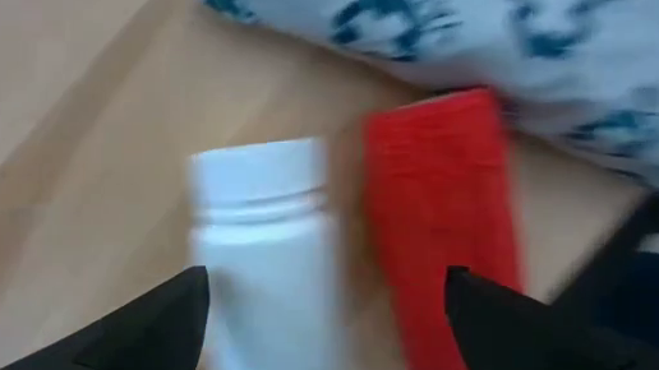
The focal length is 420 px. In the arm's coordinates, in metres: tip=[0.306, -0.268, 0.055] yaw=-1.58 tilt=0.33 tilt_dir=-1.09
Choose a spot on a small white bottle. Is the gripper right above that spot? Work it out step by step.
Small white bottle: at (261, 286)
Where the gripper would land: (307, 266)
Offset right in the image: about -0.014 m
Offset up in the image: about -0.005 m
Image right, in the arm's axes = (cos(yaw), sin(yaw)) = (cos(-1.58), sin(-1.58)) = (-0.009, -1.000)
Image up, in the arm's axes = (-sin(yaw), cos(yaw)) = (1.000, -0.009)
Move = offset right * image right + offset up * image up = -0.014 * (-0.009, -1.000) + (-0.005) * (1.000, -0.009) = (-0.005, 0.014) m
Goal = tip + move = (0.306, -0.268) + (-0.005, 0.014) = (0.301, -0.254) m
Length of the move = sqrt((-0.005)^2 + 0.014^2) = 0.015 m
Lined up (within 0.02 m)? 0.015 < 0.02, so yes
